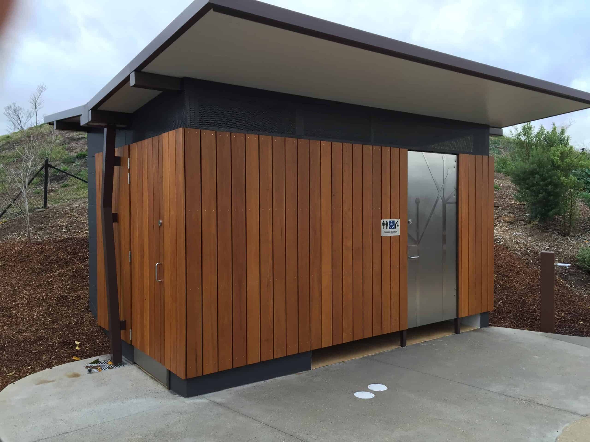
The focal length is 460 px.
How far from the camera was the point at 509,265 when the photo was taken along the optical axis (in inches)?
384

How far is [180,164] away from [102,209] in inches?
67.7

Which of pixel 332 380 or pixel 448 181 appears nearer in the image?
pixel 332 380

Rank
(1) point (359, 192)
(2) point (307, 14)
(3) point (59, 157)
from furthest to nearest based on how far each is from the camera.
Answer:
(3) point (59, 157) > (1) point (359, 192) > (2) point (307, 14)

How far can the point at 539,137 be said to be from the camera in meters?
12.8

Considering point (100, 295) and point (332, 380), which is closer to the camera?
point (332, 380)

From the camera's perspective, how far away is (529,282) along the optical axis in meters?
9.02

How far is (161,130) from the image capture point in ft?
14.1

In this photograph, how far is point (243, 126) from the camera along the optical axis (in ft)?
13.8

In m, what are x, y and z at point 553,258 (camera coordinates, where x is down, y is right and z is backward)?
(0.49, 3.40, -6.02)

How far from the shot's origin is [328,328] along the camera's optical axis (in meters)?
4.79

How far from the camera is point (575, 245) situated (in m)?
10.8

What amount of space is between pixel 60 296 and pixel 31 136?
14.3 ft

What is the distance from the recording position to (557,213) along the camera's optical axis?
1131 cm

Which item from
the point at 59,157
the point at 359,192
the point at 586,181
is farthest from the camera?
the point at 59,157

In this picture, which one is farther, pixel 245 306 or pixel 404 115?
pixel 404 115

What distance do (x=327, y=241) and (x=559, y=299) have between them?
18.9ft

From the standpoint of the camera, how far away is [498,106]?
521cm

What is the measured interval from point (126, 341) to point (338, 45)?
3856 mm

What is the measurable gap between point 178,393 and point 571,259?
31.2 ft

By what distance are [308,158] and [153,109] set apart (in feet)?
5.21

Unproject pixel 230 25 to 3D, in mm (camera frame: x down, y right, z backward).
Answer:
(-1231, -407, -2885)

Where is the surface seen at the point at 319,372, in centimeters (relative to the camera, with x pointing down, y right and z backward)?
(152, 24, -459)
